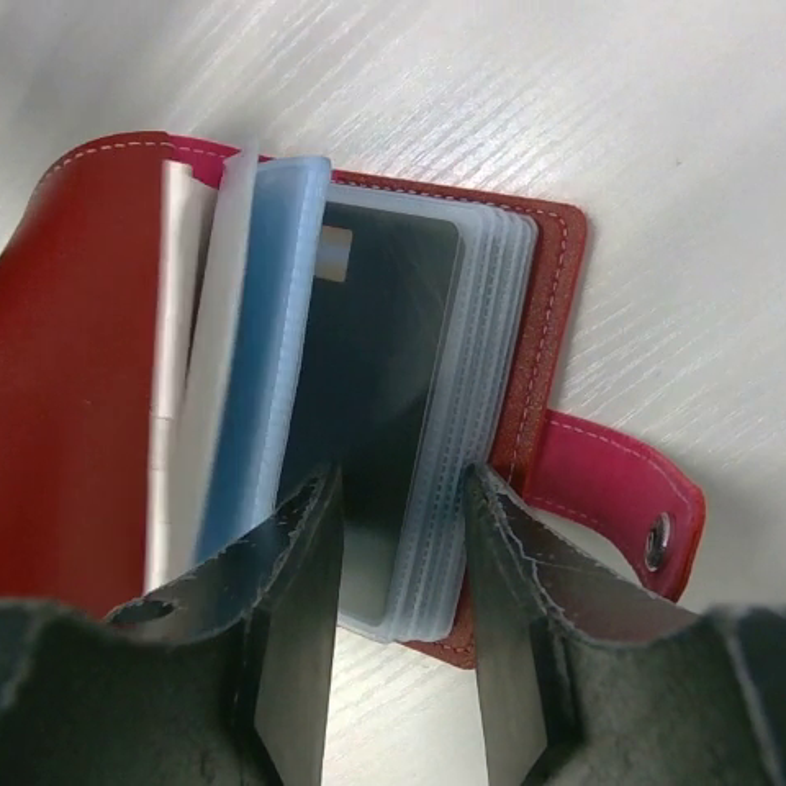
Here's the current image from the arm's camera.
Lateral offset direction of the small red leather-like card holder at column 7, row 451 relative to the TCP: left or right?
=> For the small red leather-like card holder at column 7, row 451, it's left.
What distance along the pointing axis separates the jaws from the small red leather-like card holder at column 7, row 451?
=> 0.8 cm ahead.
